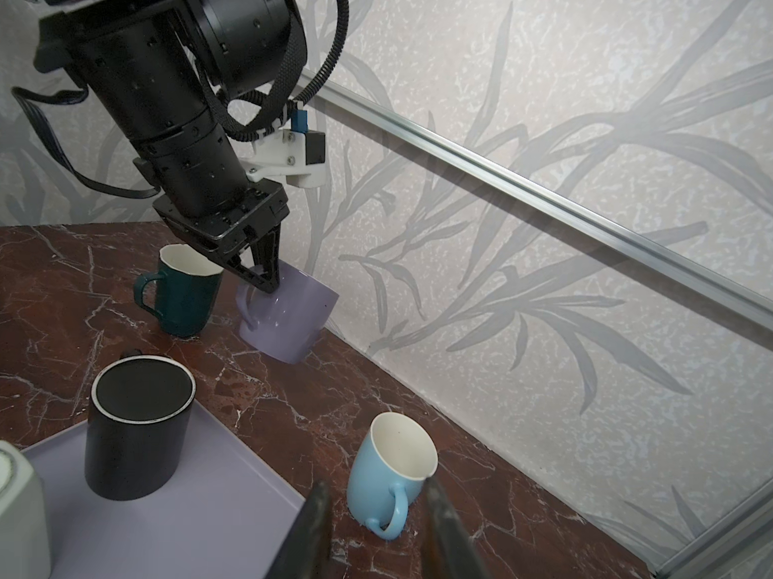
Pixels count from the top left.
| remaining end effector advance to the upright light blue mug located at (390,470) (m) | 0.171 |
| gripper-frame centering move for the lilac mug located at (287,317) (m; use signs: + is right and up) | -0.086, -0.076 |
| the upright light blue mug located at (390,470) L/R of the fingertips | right |
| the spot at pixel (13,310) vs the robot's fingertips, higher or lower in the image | higher |
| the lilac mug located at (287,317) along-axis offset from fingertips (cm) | 22.6 |
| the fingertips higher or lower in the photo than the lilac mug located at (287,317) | lower |
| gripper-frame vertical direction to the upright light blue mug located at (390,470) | down |
